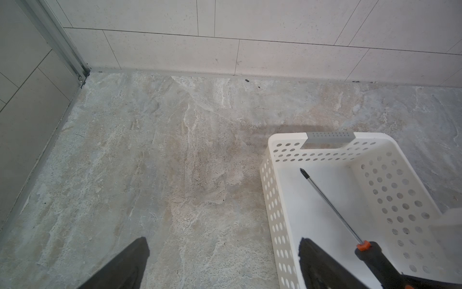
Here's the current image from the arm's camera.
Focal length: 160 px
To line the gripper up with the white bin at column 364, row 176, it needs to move 250 millimetres right.
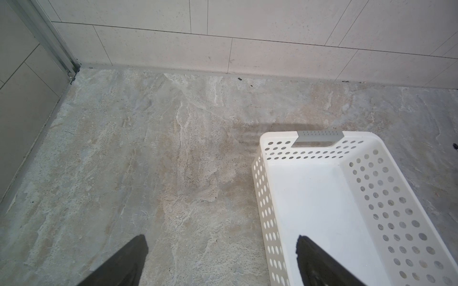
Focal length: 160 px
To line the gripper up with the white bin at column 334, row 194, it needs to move 200 millimetres right.
